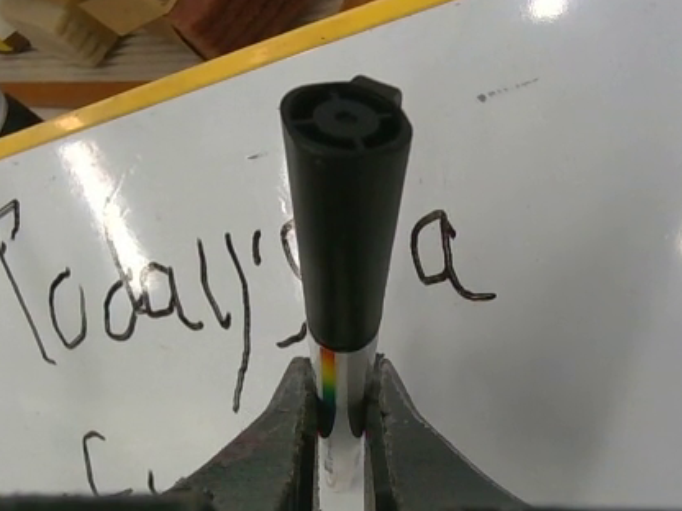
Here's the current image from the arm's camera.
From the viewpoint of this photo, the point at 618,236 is 0.158 m away.
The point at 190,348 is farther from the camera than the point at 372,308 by 0.117 m.
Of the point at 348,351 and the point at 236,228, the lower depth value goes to the point at 348,351.
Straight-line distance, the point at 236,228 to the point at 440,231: 0.060 m.
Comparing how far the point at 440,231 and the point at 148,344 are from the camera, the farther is the point at 148,344.
